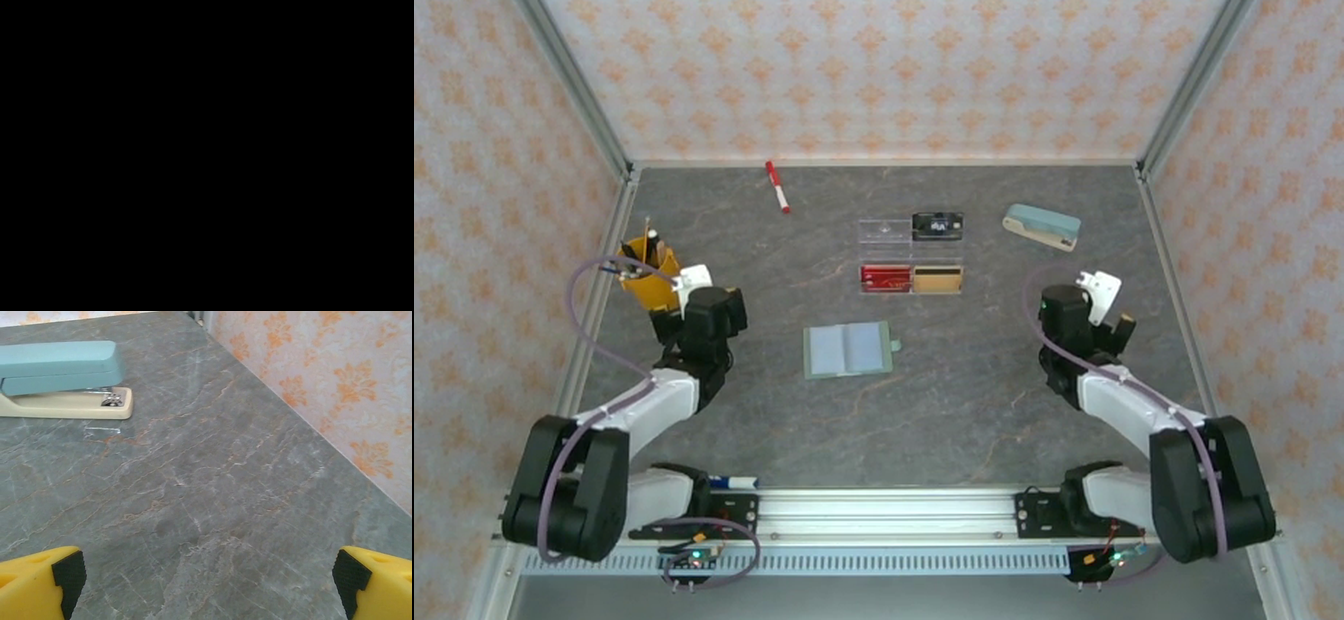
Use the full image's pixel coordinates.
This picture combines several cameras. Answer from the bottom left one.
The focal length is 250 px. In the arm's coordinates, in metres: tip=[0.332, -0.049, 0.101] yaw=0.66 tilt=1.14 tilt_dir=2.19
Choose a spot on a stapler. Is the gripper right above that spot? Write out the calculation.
Stapler: pixel (65, 378)
Spot straight below the gripper: (197, 603)
Offset right in the picture ≈ -0.122 m
Offset up in the picture ≈ 0.161 m
Picture right, in the arm's axes = (cos(yaw), sin(yaw)) = (cos(0.66), sin(0.66)) = (0.790, 0.613)
Picture up, in the arm's axes = (-sin(yaw), cos(yaw)) = (-0.613, 0.790)
Move = offset right · picture right + offset up · picture up = -0.122 · (0.790, 0.613) + 0.161 · (-0.613, 0.790) = (-0.195, 0.052) m
Goal = tip + move = (0.332, -0.049) + (-0.195, 0.052) = (0.137, 0.003) m
Distance to move = √((-0.195)² + 0.052²) = 0.202 m
Lined up (within 0.02 m)? 0.202 ≥ 0.02, so no
